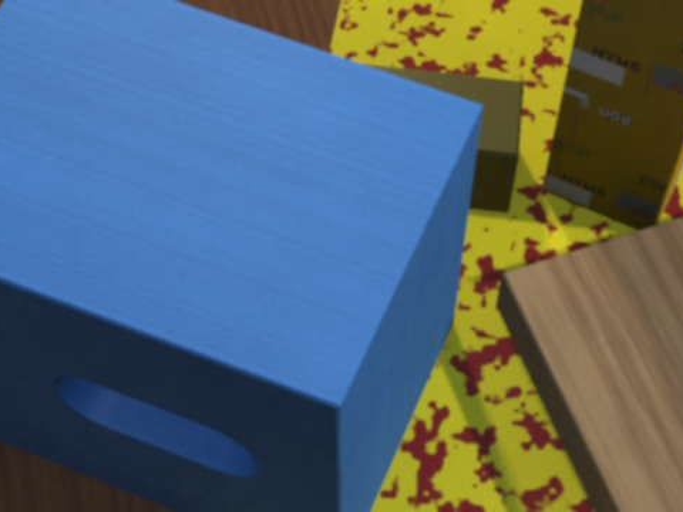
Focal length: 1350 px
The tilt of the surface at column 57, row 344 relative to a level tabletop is 90 deg.
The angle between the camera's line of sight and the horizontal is 58 deg.
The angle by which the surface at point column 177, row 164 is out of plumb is 90 deg.
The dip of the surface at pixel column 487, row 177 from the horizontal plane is 90 deg.
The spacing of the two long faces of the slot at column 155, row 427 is 2.0 cm.
